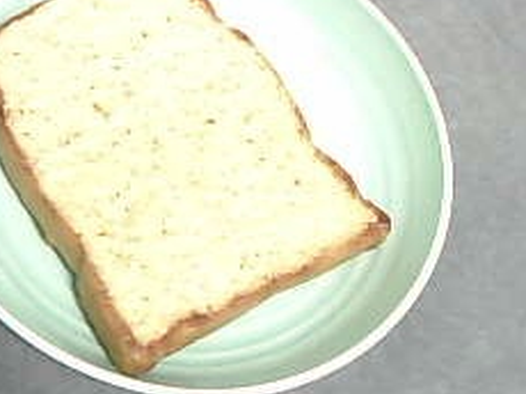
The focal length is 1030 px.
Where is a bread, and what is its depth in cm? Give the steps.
Position in the image: (158, 154)
Edge pixels: (37, 218), (281, 83)
Size in pixels = sqrt((281 - 37)**2 + (218 - 83)**2) = 279 px
Physical size ~ 10.9 cm
Depth = focal length * physical size / size in pixels = 1030 * 10.9 / 279 = 40.2 cm
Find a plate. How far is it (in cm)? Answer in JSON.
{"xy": [353, 74], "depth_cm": 41.8}
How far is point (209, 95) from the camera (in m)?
0.391
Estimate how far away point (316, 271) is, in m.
0.373
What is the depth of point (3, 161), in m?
0.377
